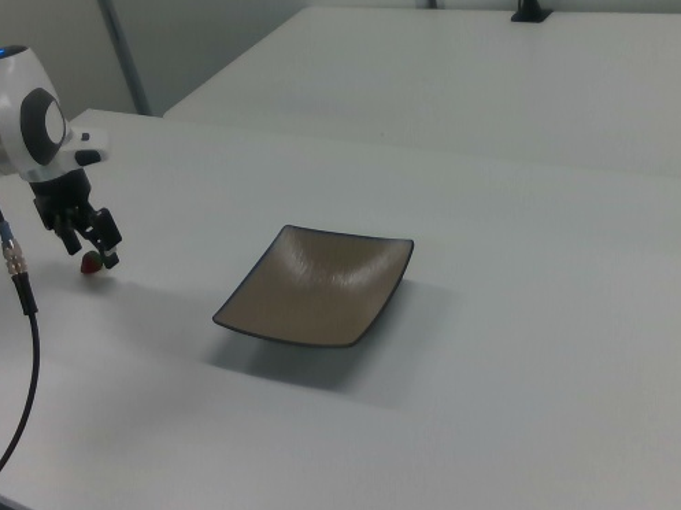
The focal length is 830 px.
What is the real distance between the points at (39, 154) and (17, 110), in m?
0.059
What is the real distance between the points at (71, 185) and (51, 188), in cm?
2.8
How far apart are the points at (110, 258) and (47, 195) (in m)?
0.134
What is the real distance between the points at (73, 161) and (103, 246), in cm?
13.8
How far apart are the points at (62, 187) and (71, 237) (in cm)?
14.9
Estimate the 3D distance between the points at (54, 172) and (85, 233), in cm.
11.3
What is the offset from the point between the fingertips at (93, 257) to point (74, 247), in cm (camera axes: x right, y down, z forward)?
-3.6, -1.3, 1.9
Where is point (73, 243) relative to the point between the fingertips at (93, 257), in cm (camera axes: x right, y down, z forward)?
-3.7, -2.0, 1.5
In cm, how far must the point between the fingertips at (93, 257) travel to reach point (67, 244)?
4.7
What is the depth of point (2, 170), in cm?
102.8
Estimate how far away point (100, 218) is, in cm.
118.5
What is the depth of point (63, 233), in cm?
127.3
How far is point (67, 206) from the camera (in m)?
1.179
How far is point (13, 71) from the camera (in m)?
1.051
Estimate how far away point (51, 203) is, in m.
1.172
